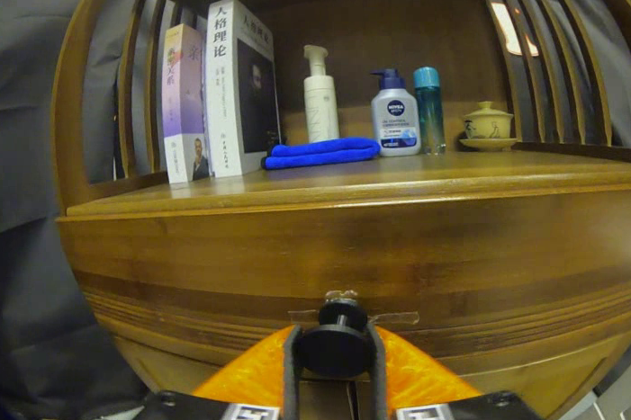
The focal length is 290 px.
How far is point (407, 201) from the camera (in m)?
0.14
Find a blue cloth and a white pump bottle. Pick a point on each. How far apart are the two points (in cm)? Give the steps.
Blue cloth: pixel (364, 153), depth ≈ 32.9 cm
White pump bottle: pixel (320, 83), depth ≈ 36.1 cm
Offset in the image plane ≈ 13.4 cm
Depth offset = 36.1 - 32.9 = 3.2 cm
Total distance = sqrt(offset in the image plane^2 + depth offset^2) = sqrt(13.4^2 + 3.2^2) = 13.8 cm
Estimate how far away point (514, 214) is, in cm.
13.7
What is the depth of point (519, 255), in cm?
14.1
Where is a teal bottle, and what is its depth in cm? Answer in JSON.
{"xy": [428, 90], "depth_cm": 35.3}
